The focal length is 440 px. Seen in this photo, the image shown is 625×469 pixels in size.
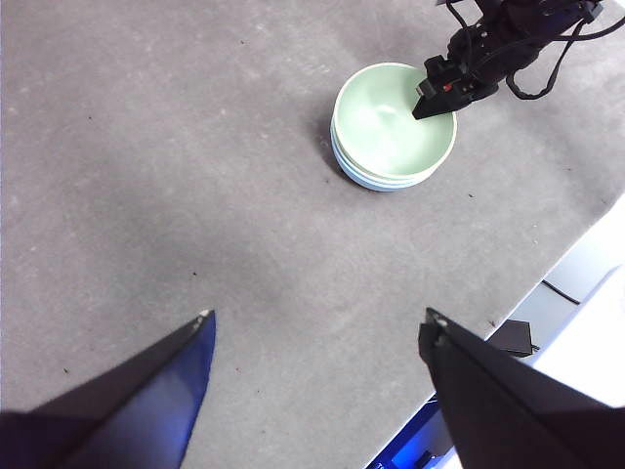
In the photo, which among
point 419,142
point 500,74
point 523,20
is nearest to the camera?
point 523,20

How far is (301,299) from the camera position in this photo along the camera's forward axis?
1.567 ft

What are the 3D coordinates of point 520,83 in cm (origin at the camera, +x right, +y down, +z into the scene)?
(30.0, -22.7, 66.8)

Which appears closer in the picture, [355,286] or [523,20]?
[523,20]

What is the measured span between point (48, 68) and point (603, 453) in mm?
676

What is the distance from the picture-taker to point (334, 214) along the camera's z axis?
0.53 m

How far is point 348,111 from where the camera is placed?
533 mm

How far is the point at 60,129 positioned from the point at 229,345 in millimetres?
332

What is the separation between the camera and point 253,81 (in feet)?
1.97

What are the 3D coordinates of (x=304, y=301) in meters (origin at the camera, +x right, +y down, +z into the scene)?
(-0.017, 0.071, 0.477)

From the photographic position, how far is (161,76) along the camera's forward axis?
58.3cm

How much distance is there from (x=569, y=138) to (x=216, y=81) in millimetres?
499

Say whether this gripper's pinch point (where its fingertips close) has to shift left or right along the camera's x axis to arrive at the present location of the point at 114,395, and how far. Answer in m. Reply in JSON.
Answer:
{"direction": "left", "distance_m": 0.038}

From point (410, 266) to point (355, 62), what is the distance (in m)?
0.32

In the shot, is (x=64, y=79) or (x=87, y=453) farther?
(x=64, y=79)

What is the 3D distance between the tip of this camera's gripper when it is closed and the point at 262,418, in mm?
330

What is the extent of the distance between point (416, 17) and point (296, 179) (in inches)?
14.40

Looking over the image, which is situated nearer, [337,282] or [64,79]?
[337,282]

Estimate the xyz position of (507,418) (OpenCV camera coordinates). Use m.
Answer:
(0.036, 0.035, 0.085)

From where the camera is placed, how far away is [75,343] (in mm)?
430

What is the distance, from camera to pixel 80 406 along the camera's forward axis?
79mm

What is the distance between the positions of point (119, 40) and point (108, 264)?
325mm

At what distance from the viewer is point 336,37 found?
0.66 metres

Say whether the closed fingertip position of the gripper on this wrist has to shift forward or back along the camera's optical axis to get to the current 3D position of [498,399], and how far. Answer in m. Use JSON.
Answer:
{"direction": "back", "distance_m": 0.045}

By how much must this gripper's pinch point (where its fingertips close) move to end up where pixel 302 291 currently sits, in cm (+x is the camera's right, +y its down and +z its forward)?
(-1.9, 3.5, 34.9)

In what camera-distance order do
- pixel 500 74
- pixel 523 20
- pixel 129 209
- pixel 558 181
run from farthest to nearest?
pixel 558 181, pixel 129 209, pixel 500 74, pixel 523 20

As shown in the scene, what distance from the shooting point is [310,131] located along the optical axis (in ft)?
1.89
